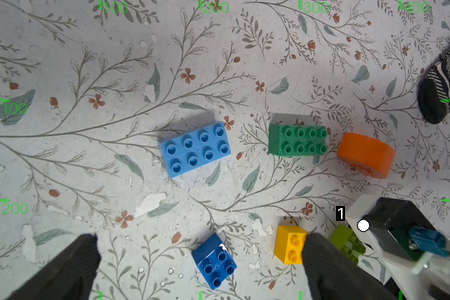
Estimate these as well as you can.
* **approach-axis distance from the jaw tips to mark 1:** 6.7 cm.
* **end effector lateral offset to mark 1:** Right by 13.3 cm.
